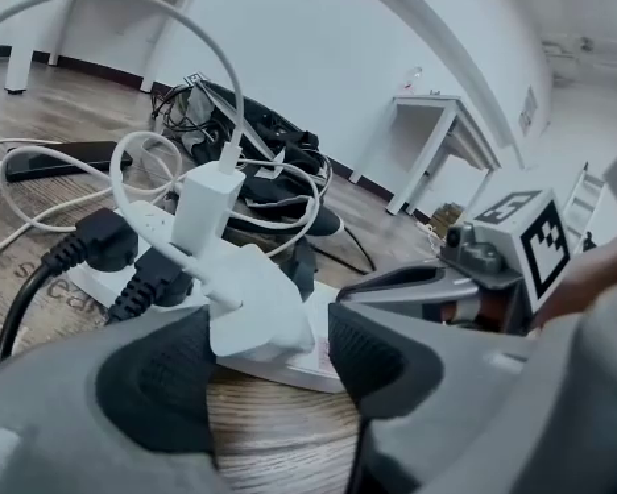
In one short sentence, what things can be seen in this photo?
There is a power strip with plugs and white adapters, cables, a phone-like black slab, a black bag, a small white table and gripper parts.
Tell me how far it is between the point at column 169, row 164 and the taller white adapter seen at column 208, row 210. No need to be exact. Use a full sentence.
The distance of the point at column 169, row 164 from the taller white adapter seen at column 208, row 210 is about 11 inches.
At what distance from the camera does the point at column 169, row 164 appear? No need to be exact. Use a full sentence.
From the look of it, the point at column 169, row 164 is 11 inches from the camera.
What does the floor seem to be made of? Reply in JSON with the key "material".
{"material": "wood"}
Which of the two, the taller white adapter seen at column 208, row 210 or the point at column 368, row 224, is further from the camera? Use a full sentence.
Between the point at column 368, row 224 and the taller white adapter seen at column 208, row 210, the one that lies farther from the camera is the point at column 368, row 224.
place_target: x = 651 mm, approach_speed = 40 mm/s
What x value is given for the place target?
651 mm
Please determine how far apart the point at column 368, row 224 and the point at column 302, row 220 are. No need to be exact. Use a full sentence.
The Euclidean distance from the point at column 368, row 224 to the point at column 302, row 220 measures 19 inches.
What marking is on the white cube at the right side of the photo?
Black-and-white square marker patterns
